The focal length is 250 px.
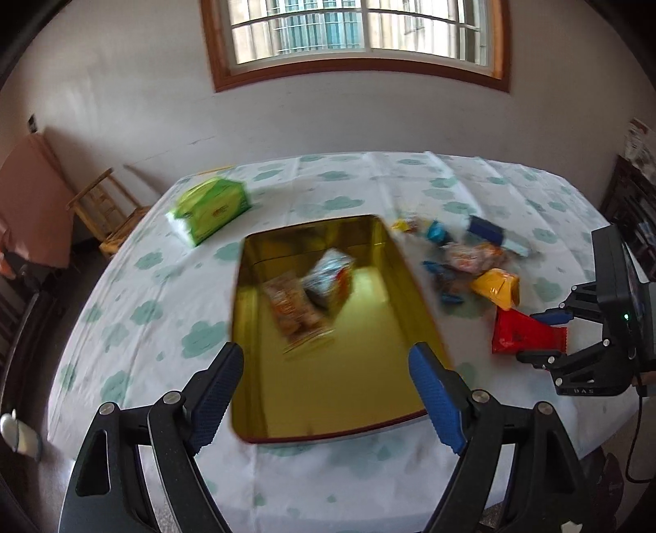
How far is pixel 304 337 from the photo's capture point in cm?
25.3

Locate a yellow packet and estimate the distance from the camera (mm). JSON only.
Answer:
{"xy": [497, 287], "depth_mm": 218}

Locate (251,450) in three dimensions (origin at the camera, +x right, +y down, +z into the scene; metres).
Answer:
(-0.067, 0.152, 0.178)

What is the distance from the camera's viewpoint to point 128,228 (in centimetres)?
110.2

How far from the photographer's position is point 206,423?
0.224 ft

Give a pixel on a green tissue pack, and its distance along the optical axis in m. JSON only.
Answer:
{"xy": [211, 207], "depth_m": 0.374}

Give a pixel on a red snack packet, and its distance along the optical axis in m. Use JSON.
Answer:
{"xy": [516, 334], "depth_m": 0.186}

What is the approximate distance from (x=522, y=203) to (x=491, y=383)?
429 millimetres

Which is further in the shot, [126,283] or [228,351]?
[126,283]

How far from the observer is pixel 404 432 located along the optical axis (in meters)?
0.180

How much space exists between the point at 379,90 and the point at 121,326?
128.7 centimetres

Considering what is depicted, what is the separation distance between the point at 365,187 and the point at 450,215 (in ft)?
0.549

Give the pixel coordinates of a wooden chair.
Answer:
(109, 209)

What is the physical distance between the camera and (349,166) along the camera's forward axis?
53.1cm

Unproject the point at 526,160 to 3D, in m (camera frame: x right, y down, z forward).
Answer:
(1.257, -0.749, 1.090)

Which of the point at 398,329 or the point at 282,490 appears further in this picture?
the point at 398,329

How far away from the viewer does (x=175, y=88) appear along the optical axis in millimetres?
852

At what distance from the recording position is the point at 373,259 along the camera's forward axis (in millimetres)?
324

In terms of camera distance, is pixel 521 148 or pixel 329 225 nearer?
pixel 329 225

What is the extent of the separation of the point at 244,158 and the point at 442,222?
46.24 inches

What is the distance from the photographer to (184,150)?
112.1cm
